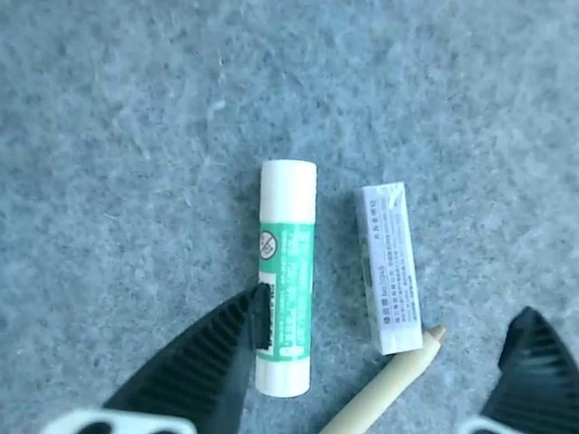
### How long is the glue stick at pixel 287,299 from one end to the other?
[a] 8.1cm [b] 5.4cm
[a] 8.1cm

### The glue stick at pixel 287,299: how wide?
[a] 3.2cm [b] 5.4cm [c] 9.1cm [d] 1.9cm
[d] 1.9cm

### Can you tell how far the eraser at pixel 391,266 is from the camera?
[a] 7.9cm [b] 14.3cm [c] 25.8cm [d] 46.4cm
[b] 14.3cm

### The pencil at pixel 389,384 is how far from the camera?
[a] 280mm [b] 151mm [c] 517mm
[b] 151mm

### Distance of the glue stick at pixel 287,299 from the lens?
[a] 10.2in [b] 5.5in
[b] 5.5in

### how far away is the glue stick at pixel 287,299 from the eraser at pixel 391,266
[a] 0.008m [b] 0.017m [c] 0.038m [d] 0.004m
[c] 0.038m

